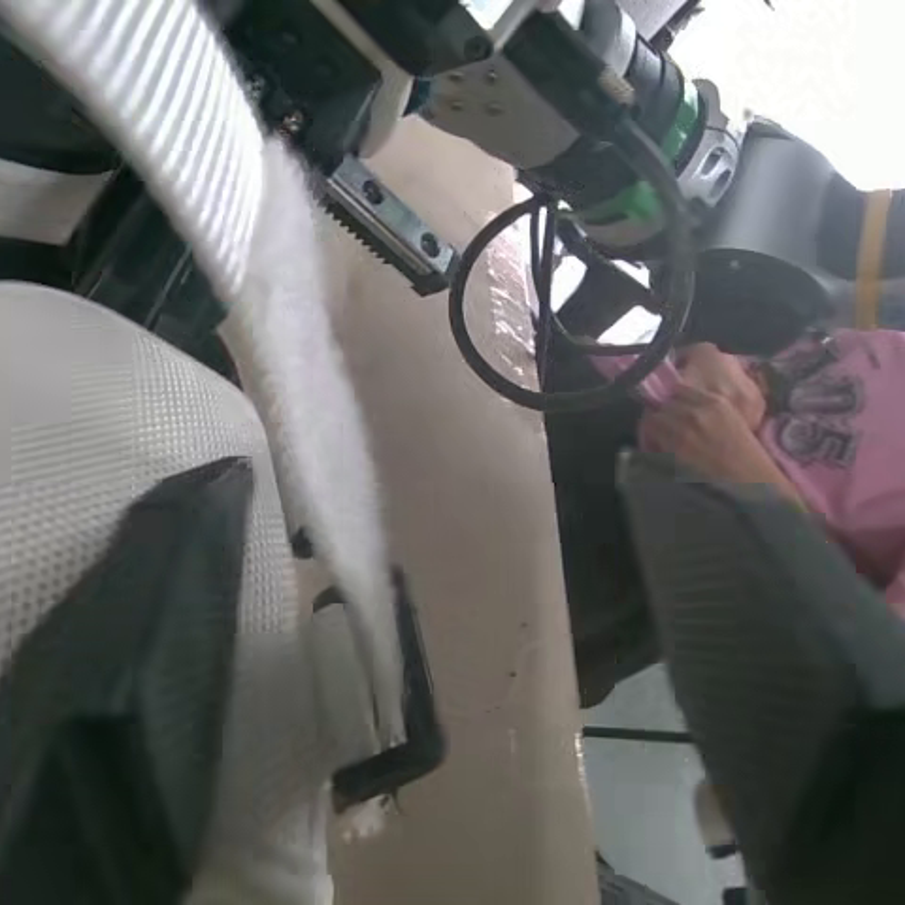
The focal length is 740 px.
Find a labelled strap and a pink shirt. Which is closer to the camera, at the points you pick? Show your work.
Labelled strap: at (877, 208), depth ≈ 26.5 cm
Pink shirt: at (870, 428), depth ≈ 81.1 cm
Depths: 26.5 < 81.1
Closer to the camera: labelled strap
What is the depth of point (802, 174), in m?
0.269
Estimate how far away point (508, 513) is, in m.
0.293
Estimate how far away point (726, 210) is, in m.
0.265
